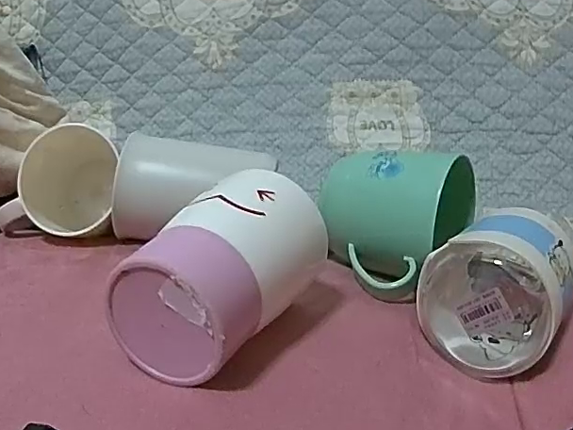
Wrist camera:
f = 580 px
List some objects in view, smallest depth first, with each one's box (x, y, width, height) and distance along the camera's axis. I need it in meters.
pink and white cup: [107, 169, 220, 217], 0.251 m
green mug: [319, 151, 157, 150], 0.369 m
white cup: [111, 132, 166, 108], 0.388 m

